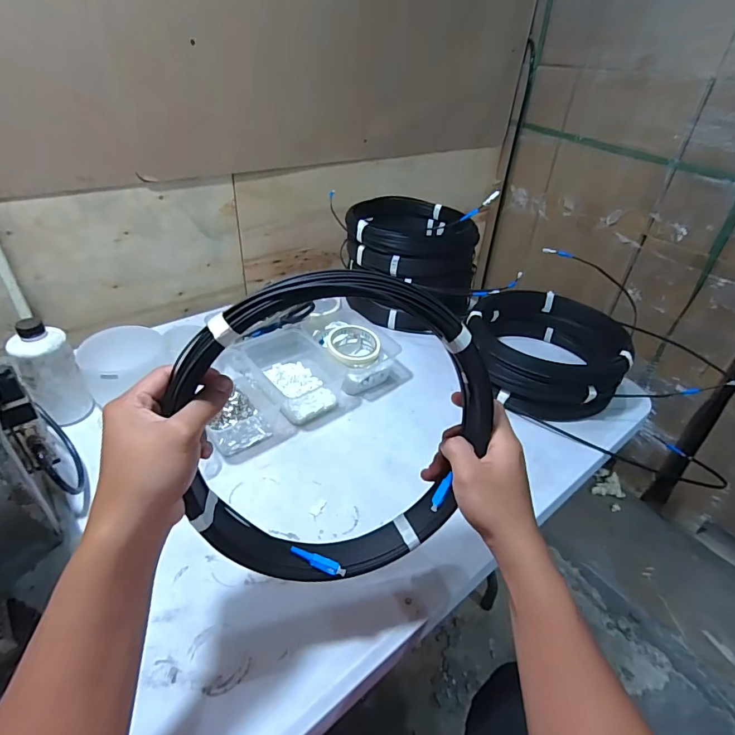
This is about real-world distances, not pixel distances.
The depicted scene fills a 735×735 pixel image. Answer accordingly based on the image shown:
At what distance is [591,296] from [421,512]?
1254mm

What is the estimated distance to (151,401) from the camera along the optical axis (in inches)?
12.87

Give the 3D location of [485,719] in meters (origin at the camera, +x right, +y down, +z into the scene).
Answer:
(0.158, 0.472, 0.584)

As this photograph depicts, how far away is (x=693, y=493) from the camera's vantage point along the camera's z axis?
134.1cm

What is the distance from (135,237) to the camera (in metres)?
0.892

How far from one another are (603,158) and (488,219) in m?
0.437

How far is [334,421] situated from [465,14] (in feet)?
3.614

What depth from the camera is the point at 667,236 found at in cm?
117.3

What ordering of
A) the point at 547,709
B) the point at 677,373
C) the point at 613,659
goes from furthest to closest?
the point at 677,373
the point at 613,659
the point at 547,709

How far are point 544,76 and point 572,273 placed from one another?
0.592m

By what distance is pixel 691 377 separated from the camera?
1227mm

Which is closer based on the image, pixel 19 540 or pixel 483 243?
pixel 19 540

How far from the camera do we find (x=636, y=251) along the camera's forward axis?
48.92 inches

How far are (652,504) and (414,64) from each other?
154.4 cm

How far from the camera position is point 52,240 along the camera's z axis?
0.811 meters

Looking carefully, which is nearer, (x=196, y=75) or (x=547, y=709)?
(x=547, y=709)

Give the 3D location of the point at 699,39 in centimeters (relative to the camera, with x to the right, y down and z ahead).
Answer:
(74.7, -73.8, 97.9)

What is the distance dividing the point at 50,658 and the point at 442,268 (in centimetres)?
81.2

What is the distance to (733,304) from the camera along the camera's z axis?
3.620 ft

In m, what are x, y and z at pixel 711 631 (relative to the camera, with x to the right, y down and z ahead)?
(0.891, 0.685, 1.128)

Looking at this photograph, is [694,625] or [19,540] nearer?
[19,540]

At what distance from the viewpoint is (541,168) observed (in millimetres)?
1382

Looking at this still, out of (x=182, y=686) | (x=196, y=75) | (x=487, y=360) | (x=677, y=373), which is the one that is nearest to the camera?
(x=182, y=686)
